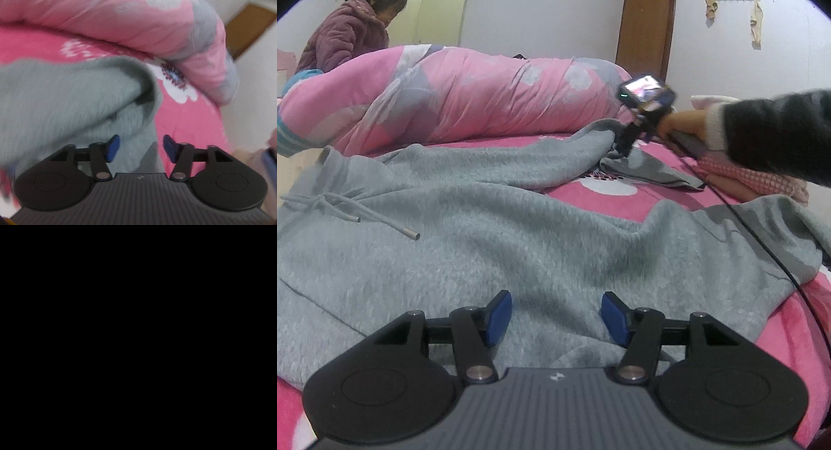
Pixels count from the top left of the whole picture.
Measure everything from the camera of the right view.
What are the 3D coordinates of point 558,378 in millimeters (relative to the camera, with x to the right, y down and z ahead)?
(1, 36, 61)

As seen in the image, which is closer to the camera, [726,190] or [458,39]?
[726,190]

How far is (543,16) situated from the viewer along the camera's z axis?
1.78 metres

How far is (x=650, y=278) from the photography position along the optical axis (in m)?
0.18

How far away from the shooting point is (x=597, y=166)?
1.606 feet

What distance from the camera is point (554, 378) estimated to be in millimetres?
61

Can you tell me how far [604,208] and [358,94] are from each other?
53.1 cm

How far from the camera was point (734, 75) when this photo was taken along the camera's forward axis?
1110 mm

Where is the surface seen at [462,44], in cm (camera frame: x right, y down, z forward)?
(-83.3, -173.0, 171.7)

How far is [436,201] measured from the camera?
231 mm

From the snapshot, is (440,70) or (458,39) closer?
(440,70)

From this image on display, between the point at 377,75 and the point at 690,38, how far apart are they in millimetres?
2073

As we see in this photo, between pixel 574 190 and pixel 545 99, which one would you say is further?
pixel 545 99

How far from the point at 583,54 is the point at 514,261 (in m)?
2.71

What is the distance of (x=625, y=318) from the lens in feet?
0.34

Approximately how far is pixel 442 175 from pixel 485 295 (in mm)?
231

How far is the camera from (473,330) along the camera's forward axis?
85 mm
